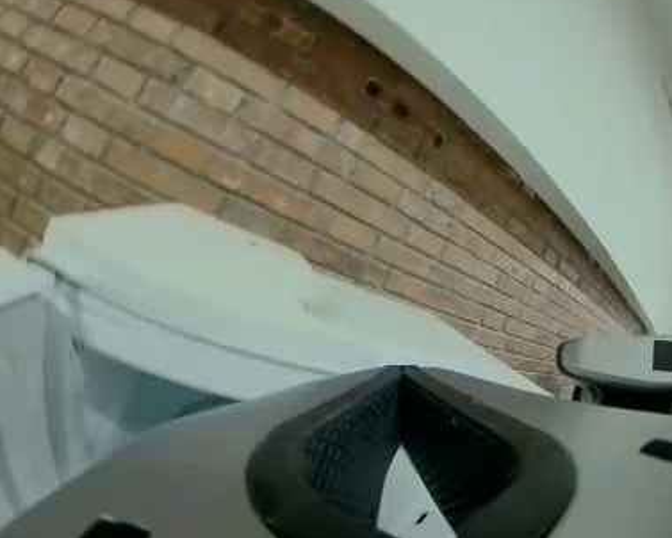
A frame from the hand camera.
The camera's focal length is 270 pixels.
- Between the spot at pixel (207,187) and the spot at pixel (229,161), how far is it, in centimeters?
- ~6.2 cm
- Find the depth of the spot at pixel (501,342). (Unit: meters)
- ~0.803 m
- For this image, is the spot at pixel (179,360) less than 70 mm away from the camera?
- no
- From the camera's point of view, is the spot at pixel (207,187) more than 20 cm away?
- yes
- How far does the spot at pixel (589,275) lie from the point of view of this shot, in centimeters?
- ~89.8 cm
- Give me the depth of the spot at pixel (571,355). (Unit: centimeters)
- ~13.1 cm
